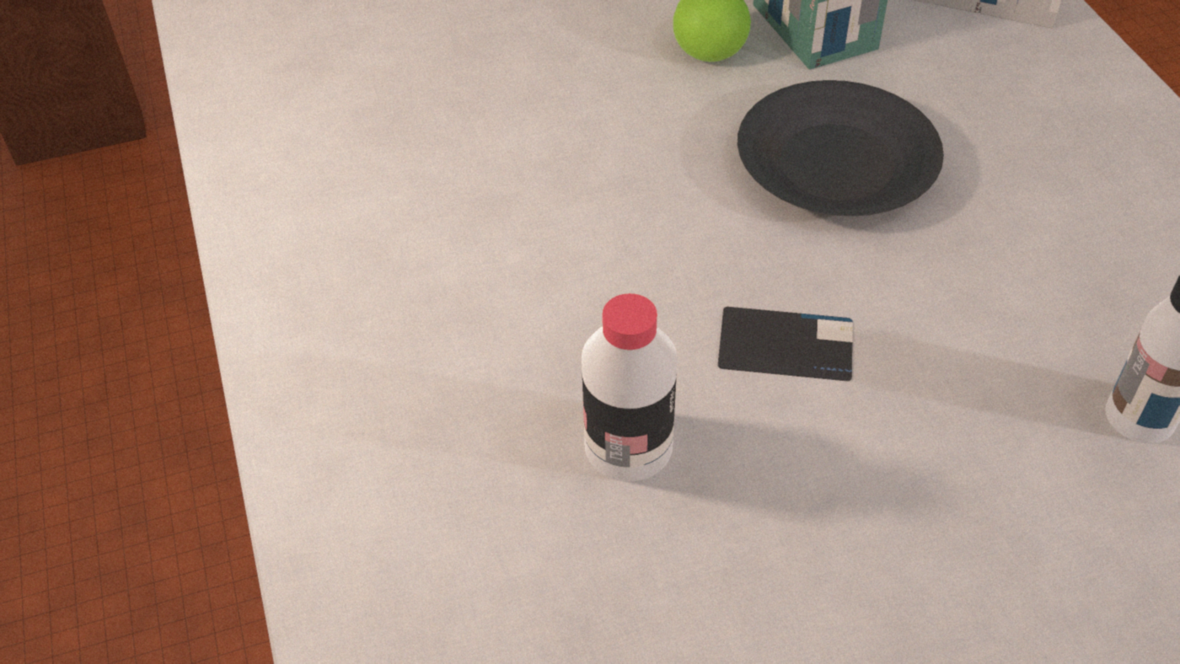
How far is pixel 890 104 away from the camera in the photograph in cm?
98.2

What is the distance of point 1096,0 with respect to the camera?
2495mm

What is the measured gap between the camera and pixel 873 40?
3.416 ft

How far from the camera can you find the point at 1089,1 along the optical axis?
249.4 centimetres

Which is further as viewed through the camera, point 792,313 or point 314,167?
point 314,167

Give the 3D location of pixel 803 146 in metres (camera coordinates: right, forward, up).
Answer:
(0.160, 0.972, 0.139)

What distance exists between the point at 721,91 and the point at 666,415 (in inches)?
14.39

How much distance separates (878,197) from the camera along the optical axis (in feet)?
3.044

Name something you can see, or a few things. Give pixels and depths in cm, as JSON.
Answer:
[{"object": "plate", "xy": [840, 147], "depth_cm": 97.0}]

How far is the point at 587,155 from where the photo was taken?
0.975m

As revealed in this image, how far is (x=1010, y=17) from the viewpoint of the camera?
3.519ft

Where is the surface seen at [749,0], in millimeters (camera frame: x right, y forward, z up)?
(135, 1099, 281)

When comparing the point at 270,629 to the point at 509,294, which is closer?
the point at 270,629

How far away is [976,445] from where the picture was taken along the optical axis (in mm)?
796

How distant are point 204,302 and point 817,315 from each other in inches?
54.39

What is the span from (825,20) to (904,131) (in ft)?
0.366

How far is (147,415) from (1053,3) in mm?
1370

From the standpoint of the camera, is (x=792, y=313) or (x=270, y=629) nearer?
(x=270, y=629)
